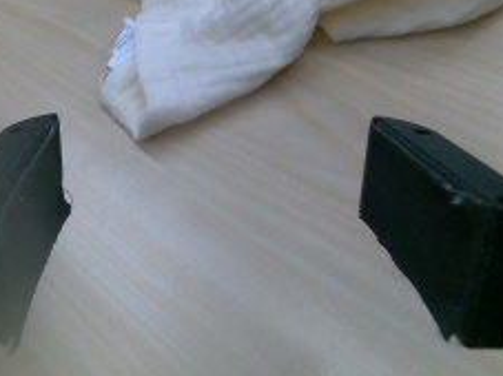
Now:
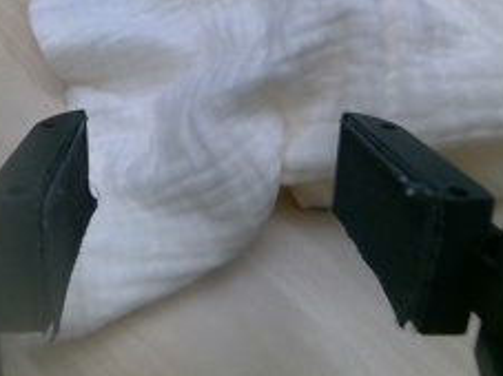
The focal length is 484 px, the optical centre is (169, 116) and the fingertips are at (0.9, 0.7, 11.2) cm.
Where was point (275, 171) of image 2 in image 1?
out of view
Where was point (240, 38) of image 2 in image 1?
out of view
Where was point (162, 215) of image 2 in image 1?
[232, 44]
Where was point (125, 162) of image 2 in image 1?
[198, 16]
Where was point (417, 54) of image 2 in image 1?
out of view
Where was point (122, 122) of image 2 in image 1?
[188, 3]
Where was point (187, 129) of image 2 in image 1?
out of view
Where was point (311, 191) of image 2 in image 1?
[338, 25]
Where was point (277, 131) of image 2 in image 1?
out of view
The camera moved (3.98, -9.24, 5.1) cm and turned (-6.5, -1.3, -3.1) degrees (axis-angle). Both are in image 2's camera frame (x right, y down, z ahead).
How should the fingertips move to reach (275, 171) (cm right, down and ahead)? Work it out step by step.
In image 1: out of view, so can't triangulate
Estimated depth: about 15.6 cm
Right of the camera = (x - centre x) * depth / focal length = (275 - 169) * 15.6 / 484 = 3.4 cm
Down from the camera = (y - centre y) * depth / focal length = (171 - 116) * 15.6 / 484 = 1.8 cm
From the fingertips = (right, down, depth) - fingertips = (3.4, 1.8, 15.6) - (0.9, 0.7, 11.2) = (2.5, 1.1, 4.4) cm
Between the fingers? no
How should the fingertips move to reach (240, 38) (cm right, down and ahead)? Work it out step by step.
In image 1: out of view, so can't triangulate
Estimated depth: about 19.7 cm
Right of the camera = (x - centre x) * depth / focal length = (240 - 169) * 19.7 / 484 = 2.9 cm
Down from the camera = (y - centre y) * depth / focal length = (38 - 116) * 19.7 / 484 = -3.2 cm
From the fingertips = (right, down, depth) - fingertips = (2.9, -3.2, 19.7) - (0.9, 0.7, 11.2) = (2.0, -3.9, 8.5) cm
Between the fingers? no
